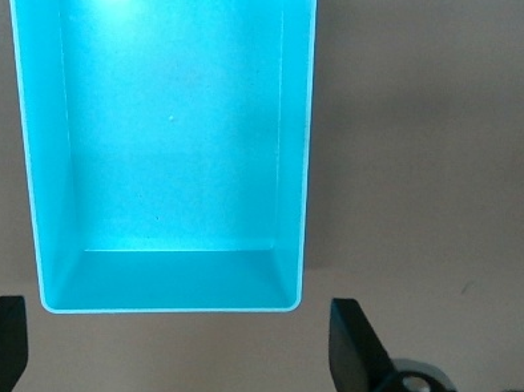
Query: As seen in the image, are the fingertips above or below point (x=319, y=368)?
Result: The fingertips appear above point (x=319, y=368) in the image.
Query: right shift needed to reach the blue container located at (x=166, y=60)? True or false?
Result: False
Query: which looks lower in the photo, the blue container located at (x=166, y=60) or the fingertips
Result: The fingertips are lower in the photo.
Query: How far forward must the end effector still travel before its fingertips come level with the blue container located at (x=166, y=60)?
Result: It's 37cm.
